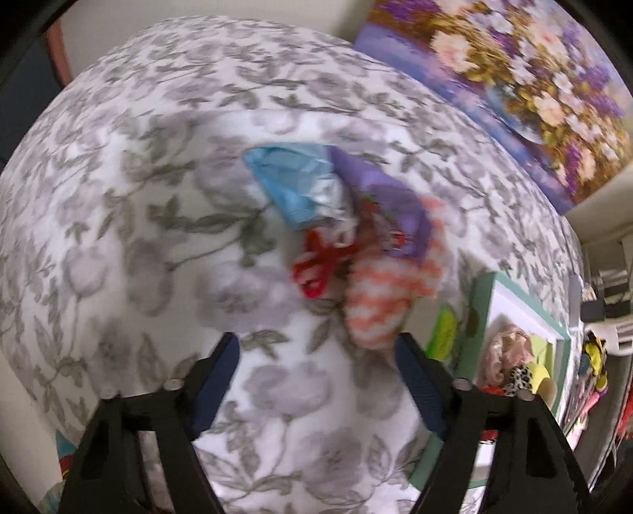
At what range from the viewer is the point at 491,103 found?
0.266m

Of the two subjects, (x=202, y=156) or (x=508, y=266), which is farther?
(x=508, y=266)

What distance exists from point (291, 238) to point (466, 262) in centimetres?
18.6

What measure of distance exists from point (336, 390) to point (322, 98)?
30.4cm

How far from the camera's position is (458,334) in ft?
0.669

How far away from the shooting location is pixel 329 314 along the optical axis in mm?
182

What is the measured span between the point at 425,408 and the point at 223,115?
0.868ft

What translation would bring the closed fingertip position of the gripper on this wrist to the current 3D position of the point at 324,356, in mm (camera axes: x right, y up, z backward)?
(7, -29, -43)

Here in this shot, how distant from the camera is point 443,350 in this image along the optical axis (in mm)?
156

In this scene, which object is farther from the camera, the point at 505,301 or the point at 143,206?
the point at 505,301

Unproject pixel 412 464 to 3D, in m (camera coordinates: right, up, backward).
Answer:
(0.093, -0.187, -0.165)

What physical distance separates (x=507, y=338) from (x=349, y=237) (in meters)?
0.211

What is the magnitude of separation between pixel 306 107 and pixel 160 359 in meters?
0.281

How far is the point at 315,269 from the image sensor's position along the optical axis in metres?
0.164

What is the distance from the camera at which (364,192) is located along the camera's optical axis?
0.455 feet

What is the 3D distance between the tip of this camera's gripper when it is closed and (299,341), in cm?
4.6

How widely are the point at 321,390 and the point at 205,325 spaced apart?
3.83 inches

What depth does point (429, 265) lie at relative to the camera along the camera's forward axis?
16.9cm

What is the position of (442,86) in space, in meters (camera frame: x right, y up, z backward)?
(0.223, 0.327, -0.290)

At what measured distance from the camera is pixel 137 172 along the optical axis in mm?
168

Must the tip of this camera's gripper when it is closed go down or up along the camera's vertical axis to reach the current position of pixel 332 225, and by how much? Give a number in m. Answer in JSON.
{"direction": "up", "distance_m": 0.067}

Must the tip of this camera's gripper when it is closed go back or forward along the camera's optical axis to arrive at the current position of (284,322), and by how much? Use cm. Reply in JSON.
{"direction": "forward", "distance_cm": 4.2}

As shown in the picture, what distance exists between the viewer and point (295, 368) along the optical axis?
0.167 meters

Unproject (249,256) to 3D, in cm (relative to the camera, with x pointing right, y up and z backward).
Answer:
(-5.0, 1.2, -17.8)

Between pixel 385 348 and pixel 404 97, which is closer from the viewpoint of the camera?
pixel 385 348

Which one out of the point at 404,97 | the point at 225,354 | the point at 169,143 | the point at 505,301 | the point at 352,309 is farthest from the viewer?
the point at 404,97

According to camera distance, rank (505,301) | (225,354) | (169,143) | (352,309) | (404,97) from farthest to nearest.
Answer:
(404,97) > (505,301) > (169,143) > (352,309) > (225,354)
